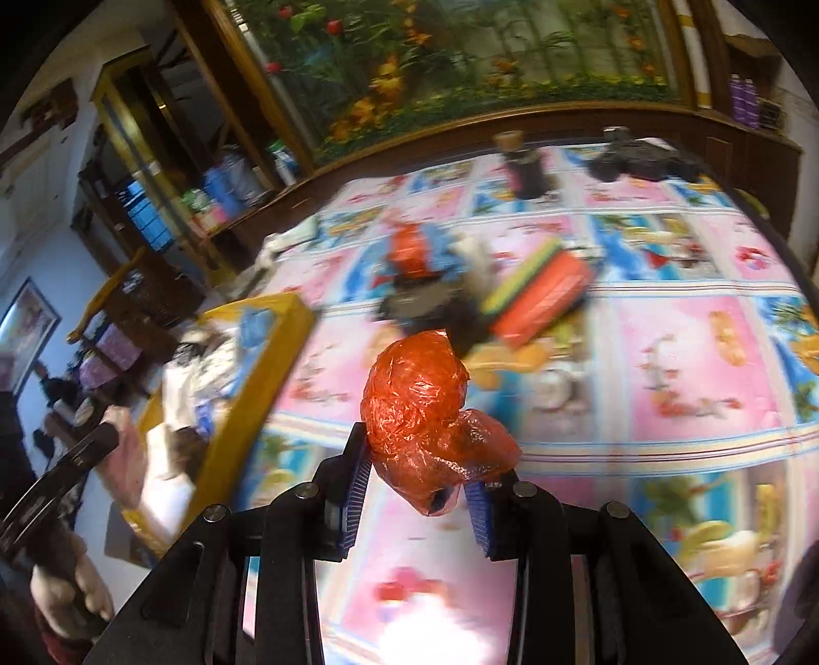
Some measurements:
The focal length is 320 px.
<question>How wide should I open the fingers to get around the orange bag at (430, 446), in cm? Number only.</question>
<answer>3.9</answer>
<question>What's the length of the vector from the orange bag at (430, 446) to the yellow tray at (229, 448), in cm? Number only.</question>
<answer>21.8</answer>
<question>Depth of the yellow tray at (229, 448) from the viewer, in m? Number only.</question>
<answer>0.229</answer>
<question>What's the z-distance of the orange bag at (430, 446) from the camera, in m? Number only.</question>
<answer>0.098</answer>
